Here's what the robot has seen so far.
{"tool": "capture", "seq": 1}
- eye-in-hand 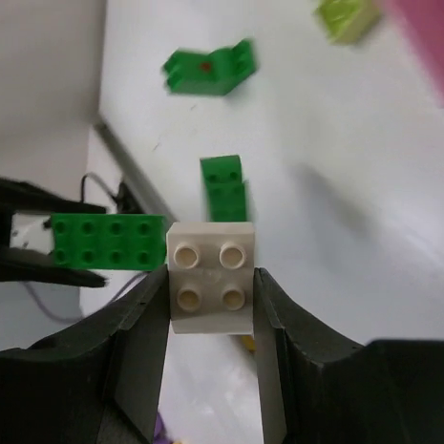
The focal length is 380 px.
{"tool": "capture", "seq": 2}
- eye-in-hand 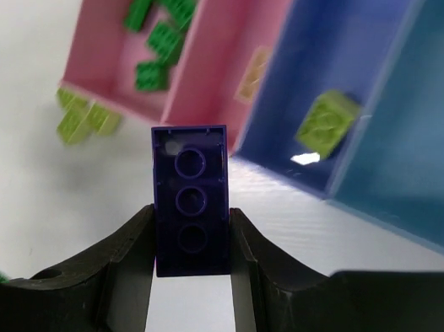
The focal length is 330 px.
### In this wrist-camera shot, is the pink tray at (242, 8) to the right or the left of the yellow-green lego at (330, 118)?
left

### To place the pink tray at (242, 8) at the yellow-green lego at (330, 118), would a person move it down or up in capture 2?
down

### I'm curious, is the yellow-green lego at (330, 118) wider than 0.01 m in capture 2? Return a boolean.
true

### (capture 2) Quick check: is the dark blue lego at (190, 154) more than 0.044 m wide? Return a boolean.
false

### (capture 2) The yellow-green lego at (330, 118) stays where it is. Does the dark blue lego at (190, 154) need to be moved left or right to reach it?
right

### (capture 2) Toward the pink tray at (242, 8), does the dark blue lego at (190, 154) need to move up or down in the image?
up

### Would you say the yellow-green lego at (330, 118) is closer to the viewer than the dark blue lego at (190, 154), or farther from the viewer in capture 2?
farther

